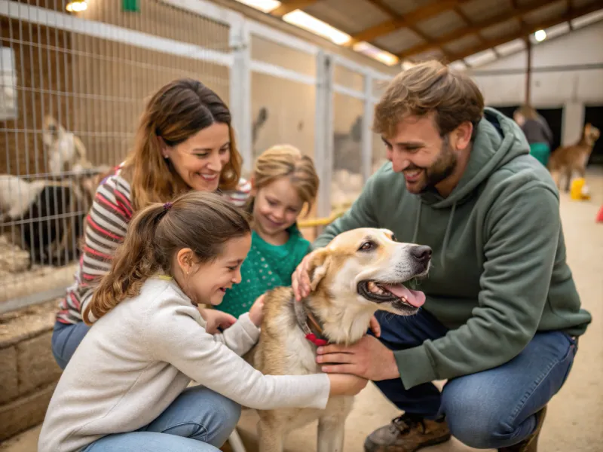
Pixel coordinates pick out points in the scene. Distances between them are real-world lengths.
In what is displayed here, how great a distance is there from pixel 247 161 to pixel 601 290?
3.37 m

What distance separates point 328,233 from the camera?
2461mm

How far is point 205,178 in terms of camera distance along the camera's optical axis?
2.13 metres

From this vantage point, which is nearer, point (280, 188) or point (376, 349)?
point (376, 349)

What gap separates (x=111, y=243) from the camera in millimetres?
1877

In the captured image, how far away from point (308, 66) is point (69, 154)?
3011mm

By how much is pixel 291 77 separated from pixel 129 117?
2.28m

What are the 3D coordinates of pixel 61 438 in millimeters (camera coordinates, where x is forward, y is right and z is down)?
(1396, -682, 603)

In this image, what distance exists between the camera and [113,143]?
9.75 ft

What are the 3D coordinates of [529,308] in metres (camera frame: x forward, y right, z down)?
(1.71, 0.79, 0.29)

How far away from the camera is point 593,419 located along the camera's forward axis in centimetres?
245

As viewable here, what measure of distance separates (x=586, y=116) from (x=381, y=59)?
897cm

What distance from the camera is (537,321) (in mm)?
1733

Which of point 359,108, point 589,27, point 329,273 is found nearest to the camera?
point 329,273

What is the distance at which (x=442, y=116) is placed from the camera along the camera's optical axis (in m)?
1.92

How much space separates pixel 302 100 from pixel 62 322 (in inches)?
152

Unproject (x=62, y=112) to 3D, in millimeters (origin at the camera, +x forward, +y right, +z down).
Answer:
(2812, -1370, -649)

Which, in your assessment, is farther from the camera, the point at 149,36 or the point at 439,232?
the point at 149,36

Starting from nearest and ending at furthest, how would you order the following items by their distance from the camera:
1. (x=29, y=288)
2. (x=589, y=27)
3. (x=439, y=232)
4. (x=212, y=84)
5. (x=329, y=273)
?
(x=329, y=273) < (x=439, y=232) < (x=29, y=288) < (x=212, y=84) < (x=589, y=27)

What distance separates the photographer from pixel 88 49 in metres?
2.71

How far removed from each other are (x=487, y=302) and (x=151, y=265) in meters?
1.17

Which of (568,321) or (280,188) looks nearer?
(568,321)

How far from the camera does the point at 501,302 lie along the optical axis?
174 cm
